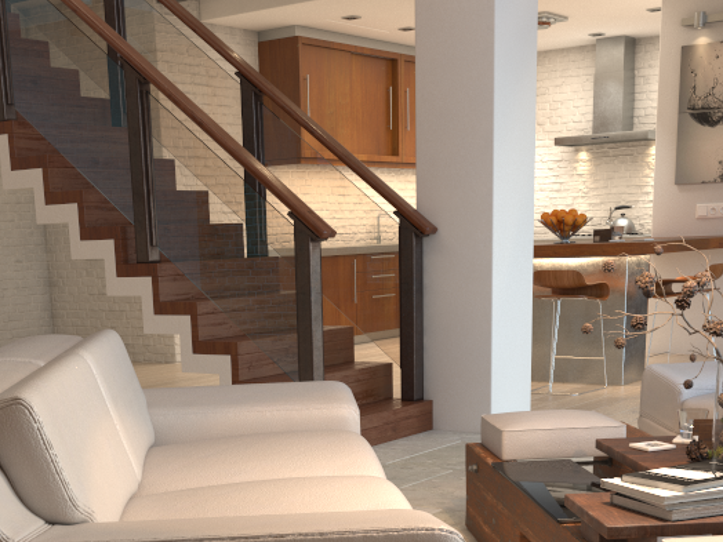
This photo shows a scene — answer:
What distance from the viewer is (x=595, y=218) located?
527 inches

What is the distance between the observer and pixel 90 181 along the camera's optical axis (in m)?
6.50

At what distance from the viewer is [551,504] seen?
3152 millimetres

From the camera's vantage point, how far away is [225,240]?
600 centimetres

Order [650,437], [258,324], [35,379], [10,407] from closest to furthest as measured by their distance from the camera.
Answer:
1. [10,407]
2. [35,379]
3. [650,437]
4. [258,324]

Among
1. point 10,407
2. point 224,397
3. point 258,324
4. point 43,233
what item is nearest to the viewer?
point 10,407

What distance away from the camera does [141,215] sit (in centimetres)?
625

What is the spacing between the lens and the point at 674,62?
10090 millimetres

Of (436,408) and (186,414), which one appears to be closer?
(186,414)

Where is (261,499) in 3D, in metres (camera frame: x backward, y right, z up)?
(-2.73, -0.23, -0.51)

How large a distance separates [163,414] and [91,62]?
301 centimetres

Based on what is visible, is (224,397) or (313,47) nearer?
(224,397)

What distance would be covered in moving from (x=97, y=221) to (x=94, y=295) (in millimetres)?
4688

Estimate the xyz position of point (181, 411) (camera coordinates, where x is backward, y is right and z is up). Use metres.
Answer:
(-3.93, -0.59, -0.45)

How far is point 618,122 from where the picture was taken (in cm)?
1292

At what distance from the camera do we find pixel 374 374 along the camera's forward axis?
6.47m

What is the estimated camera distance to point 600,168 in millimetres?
13354

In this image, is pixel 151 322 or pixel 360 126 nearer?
pixel 151 322

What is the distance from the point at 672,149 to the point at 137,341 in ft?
15.5

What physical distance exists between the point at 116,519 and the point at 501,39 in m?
4.22

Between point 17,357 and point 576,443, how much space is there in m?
1.78

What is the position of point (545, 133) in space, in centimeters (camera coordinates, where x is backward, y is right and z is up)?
(-1370, 194, 139)

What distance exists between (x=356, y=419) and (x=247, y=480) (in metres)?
0.86
